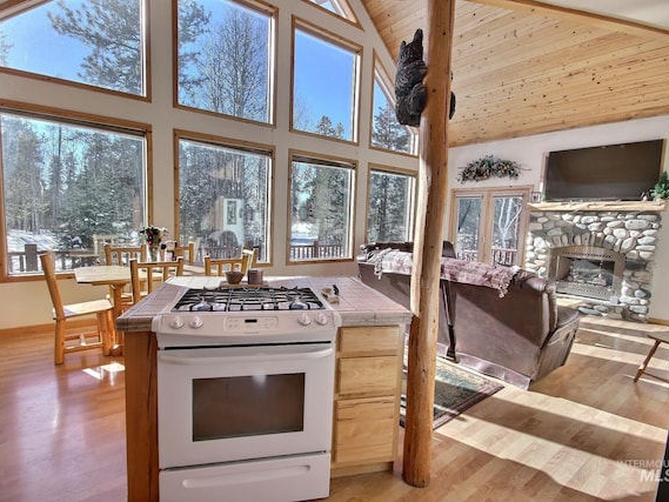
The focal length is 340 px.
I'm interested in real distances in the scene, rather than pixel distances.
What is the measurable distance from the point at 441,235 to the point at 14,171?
4248 mm

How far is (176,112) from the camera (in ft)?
13.7

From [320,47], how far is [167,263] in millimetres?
4493

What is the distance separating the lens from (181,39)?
4.22 metres

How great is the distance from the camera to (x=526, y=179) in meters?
6.20

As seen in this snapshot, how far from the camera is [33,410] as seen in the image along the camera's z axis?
2.19 meters

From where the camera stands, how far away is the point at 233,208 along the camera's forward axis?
15.9ft

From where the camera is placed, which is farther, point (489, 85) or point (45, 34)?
point (489, 85)

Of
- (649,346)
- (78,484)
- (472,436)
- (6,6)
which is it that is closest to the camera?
(78,484)

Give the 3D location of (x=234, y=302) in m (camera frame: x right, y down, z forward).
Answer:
(-0.47, 0.24, 1.58)

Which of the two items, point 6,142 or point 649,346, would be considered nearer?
point 6,142

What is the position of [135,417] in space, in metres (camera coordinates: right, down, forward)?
(-0.83, 0.70, 1.40)

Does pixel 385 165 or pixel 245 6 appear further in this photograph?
pixel 385 165

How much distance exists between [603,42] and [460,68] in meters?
1.83

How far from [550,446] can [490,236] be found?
16.8ft

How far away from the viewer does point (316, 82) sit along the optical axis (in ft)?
18.2

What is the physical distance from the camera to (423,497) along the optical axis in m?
1.71

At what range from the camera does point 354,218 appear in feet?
20.0

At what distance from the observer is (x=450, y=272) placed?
308cm

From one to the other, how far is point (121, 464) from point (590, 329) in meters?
5.37

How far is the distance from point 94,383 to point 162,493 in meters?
1.61

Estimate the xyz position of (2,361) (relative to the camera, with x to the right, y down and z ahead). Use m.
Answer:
(-2.86, 0.95, 2.85)

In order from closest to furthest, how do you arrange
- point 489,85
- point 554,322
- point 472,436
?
point 472,436 < point 554,322 < point 489,85
